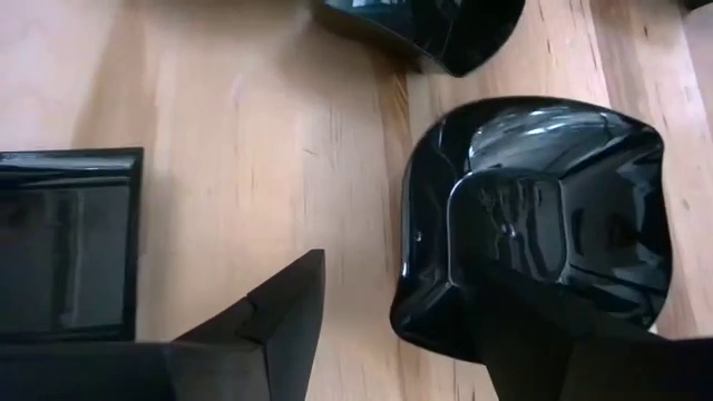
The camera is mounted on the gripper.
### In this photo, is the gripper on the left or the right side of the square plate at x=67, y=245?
Right

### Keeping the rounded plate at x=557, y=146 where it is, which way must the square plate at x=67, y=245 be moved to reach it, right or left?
Right

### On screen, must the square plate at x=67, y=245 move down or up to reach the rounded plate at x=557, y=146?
Up

